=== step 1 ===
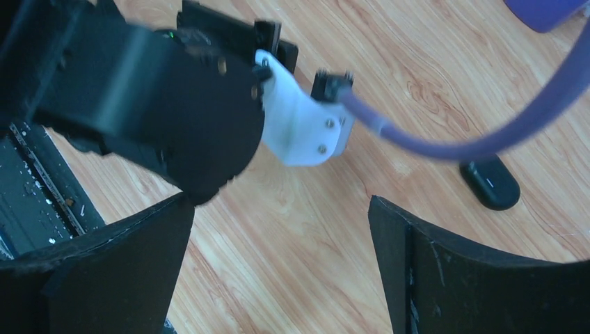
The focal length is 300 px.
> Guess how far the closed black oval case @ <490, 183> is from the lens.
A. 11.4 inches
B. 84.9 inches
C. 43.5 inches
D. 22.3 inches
A. 11.4 inches
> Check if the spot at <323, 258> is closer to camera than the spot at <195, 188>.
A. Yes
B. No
B. No
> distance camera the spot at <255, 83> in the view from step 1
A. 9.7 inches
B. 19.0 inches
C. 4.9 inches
C. 4.9 inches
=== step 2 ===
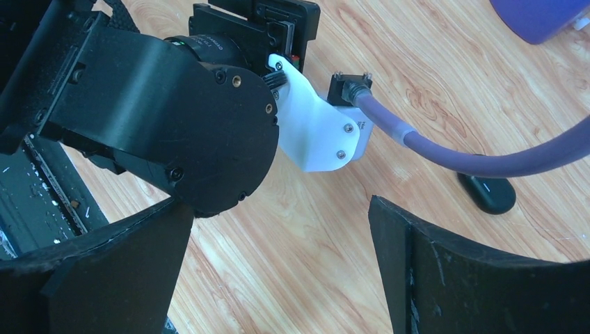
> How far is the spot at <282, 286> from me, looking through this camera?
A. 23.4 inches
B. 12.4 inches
B. 12.4 inches
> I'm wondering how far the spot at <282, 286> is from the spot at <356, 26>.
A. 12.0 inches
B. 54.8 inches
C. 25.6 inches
A. 12.0 inches
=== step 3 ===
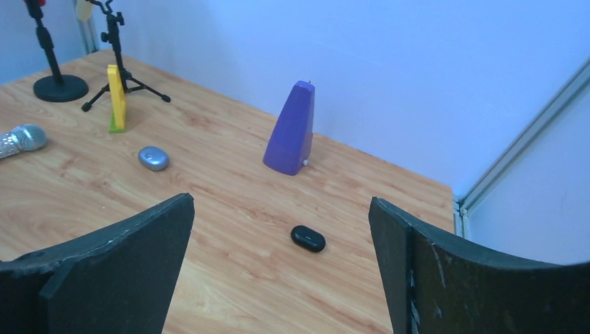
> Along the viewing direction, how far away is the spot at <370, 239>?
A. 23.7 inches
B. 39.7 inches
A. 23.7 inches
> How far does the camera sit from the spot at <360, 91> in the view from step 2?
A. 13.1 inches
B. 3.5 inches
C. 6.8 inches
C. 6.8 inches
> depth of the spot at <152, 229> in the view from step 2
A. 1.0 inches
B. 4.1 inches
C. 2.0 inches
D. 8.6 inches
B. 4.1 inches
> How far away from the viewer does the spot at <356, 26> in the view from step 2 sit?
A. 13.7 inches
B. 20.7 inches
A. 13.7 inches
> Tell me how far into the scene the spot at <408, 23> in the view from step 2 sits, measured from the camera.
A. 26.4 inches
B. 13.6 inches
B. 13.6 inches
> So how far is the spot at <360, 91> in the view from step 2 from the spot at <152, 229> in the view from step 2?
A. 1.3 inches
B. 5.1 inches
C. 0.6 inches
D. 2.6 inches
B. 5.1 inches
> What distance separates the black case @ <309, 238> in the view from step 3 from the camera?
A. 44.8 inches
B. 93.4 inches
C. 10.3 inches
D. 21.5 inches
D. 21.5 inches
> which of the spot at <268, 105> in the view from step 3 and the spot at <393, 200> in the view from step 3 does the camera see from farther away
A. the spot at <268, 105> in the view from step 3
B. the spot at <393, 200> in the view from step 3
A. the spot at <268, 105> in the view from step 3
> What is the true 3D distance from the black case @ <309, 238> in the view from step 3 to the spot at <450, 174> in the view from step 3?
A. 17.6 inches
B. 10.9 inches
A. 17.6 inches
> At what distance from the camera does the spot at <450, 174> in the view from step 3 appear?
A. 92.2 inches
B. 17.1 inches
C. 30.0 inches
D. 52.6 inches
C. 30.0 inches
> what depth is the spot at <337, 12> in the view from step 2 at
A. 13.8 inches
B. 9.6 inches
A. 13.8 inches
